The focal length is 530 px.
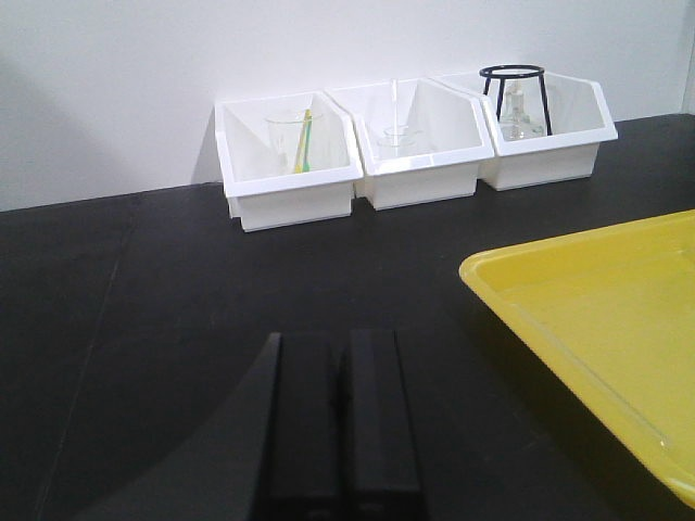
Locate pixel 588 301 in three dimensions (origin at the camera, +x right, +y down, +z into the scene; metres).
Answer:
(0.209, 0.053, 0.447)

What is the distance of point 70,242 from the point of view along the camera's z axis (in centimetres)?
64.7

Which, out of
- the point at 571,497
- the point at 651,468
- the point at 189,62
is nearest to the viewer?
the point at 651,468

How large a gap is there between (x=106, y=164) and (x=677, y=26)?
924 mm

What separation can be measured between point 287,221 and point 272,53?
27.4cm

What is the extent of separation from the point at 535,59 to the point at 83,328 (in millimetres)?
750

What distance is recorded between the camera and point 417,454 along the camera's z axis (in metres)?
0.082

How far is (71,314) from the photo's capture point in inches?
19.61

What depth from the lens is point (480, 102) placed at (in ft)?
2.141

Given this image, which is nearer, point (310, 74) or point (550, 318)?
point (550, 318)

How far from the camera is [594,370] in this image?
374 mm

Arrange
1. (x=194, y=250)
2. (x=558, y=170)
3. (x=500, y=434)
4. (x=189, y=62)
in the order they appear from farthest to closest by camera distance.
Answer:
(x=189, y=62) > (x=558, y=170) > (x=194, y=250) > (x=500, y=434)

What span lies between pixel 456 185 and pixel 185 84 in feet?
1.309

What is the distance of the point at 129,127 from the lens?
75.7 centimetres

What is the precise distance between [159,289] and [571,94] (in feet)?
1.876

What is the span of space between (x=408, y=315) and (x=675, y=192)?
1.331 ft

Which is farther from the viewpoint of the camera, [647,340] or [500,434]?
[647,340]

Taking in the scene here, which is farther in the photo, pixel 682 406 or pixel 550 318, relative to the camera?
pixel 550 318

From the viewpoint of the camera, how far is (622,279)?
1.548 feet

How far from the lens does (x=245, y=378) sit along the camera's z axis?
9.8 centimetres

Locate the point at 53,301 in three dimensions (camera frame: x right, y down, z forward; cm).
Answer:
(-27.3, 6.2, 52.2)

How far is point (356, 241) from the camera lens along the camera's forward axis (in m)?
0.588

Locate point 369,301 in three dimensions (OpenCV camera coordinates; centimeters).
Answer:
(3.0, 5.7, 47.6)
